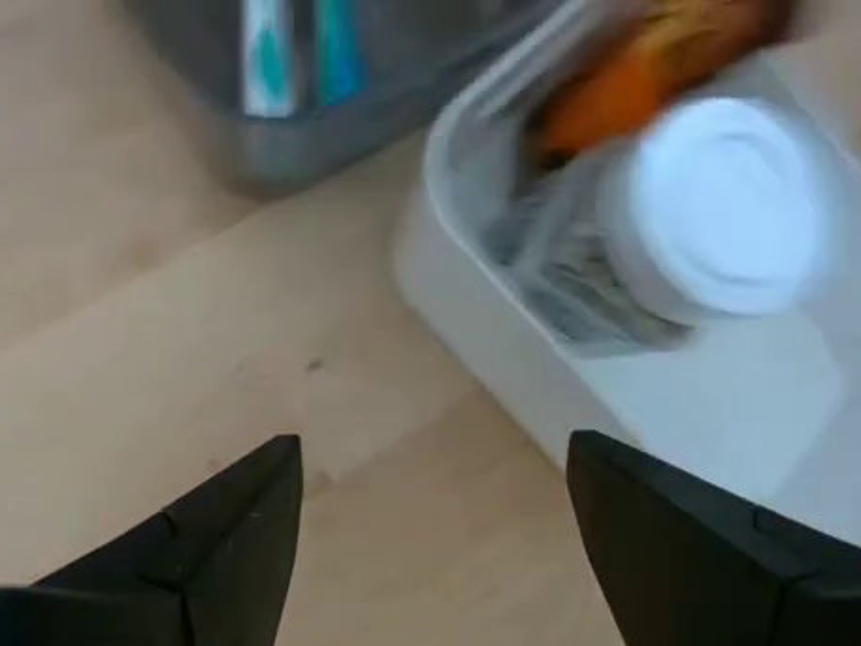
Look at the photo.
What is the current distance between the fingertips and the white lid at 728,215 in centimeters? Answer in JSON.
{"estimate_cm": 8}
